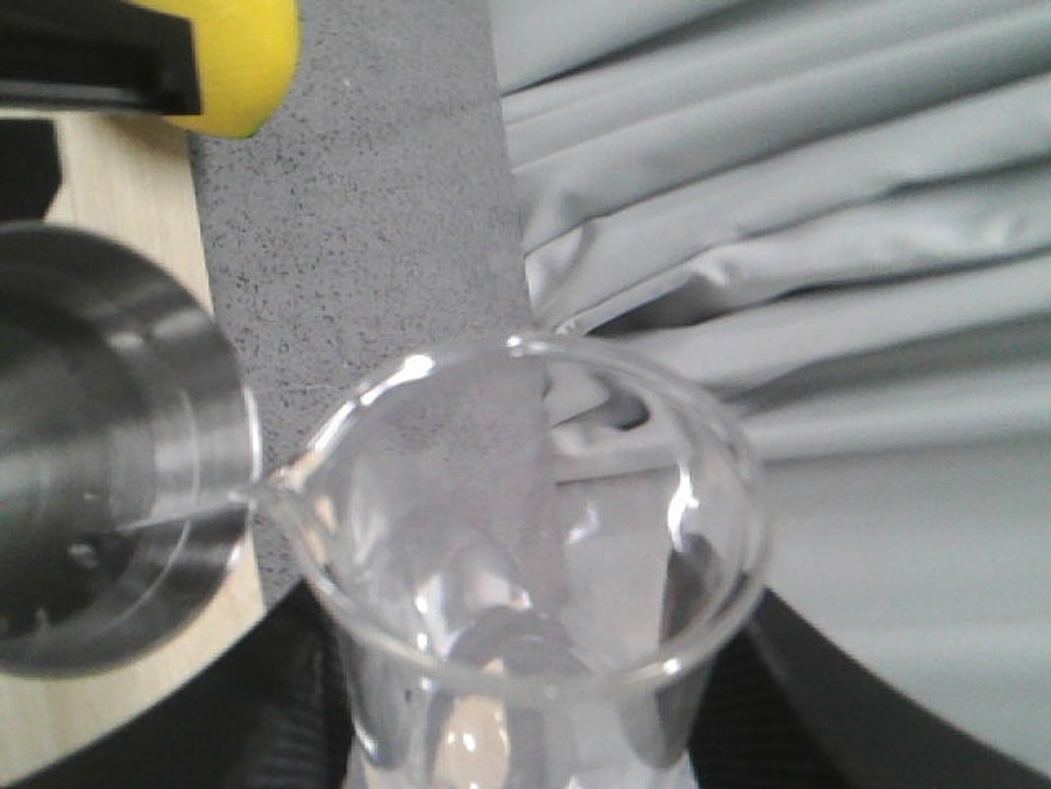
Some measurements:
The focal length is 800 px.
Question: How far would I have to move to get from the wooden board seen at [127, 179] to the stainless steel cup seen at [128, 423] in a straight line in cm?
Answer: 18 centimetres.

